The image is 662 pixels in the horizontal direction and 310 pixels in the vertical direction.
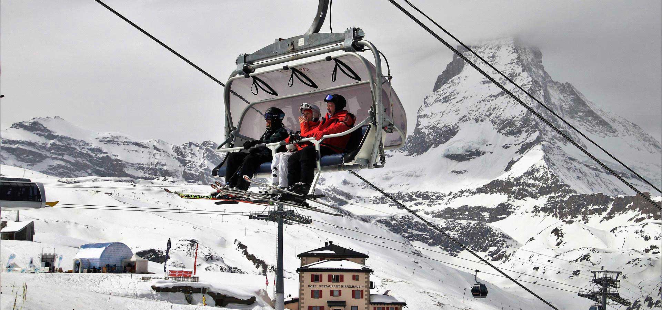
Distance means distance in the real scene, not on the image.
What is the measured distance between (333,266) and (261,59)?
5155 cm

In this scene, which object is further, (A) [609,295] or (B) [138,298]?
(A) [609,295]

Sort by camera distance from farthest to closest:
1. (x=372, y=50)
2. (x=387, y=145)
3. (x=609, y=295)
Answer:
(x=609, y=295), (x=387, y=145), (x=372, y=50)

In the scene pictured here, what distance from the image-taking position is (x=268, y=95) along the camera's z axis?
525 inches

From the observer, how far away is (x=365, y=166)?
1109 cm

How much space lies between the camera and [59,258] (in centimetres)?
6316

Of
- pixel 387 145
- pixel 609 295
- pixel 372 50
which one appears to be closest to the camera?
pixel 372 50

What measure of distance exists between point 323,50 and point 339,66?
1.97 ft

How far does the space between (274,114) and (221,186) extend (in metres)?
1.71

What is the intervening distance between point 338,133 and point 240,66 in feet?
6.86

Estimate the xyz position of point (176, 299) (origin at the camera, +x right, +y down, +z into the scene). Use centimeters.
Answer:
(-1088, 1013, 4788)

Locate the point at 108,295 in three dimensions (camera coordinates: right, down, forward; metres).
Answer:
(-13.07, 8.23, 40.03)

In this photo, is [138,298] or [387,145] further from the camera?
[138,298]

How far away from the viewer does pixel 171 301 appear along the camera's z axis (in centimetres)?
4650

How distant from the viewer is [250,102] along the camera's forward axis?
13391 millimetres

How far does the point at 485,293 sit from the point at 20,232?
47.4 m

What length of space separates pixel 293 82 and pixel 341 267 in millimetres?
49563

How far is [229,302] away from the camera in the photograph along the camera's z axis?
54562 mm

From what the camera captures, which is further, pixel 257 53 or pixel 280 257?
pixel 280 257

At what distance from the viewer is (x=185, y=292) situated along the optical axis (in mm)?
50594

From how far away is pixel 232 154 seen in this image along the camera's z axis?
12633mm

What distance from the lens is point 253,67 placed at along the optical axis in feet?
38.3

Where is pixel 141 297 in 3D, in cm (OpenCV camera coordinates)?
(-1242, 938, 4475)
